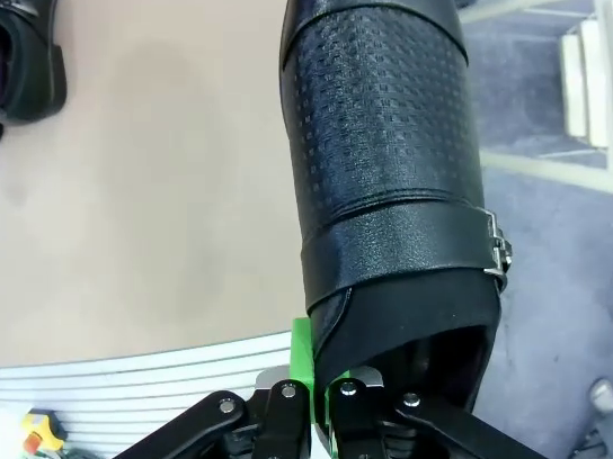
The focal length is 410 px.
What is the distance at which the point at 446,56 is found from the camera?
0.119m

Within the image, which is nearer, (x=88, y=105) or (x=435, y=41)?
(x=435, y=41)

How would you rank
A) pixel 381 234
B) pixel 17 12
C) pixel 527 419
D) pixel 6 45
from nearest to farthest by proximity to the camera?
pixel 381 234, pixel 17 12, pixel 6 45, pixel 527 419

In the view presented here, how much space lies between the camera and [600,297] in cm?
133.2

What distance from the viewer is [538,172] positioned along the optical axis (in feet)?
2.558

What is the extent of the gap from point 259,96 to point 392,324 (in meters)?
0.301

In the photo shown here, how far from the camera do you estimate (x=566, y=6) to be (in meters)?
1.022

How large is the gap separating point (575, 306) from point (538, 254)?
0.323m

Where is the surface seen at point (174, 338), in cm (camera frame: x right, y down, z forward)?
(-15.3, 12.6, 44.4)

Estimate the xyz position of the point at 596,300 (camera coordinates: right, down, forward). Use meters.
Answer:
(1.170, 0.290, 1.337)

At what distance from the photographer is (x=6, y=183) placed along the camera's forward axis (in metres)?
0.401

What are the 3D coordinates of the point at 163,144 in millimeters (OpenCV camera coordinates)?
(-140, -83, 377)

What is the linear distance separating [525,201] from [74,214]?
1.308 meters

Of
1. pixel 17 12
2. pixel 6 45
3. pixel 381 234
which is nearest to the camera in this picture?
pixel 381 234

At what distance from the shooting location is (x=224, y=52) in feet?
1.139

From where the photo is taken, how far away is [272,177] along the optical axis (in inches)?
14.99

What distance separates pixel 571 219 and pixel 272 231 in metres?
1.305

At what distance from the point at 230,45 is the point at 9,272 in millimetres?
407

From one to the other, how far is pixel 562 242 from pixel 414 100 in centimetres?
147.2

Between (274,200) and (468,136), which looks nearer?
(468,136)

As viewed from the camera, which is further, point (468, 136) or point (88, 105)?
point (88, 105)

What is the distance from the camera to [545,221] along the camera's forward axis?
1.258 meters

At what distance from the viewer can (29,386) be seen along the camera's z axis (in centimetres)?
69.1
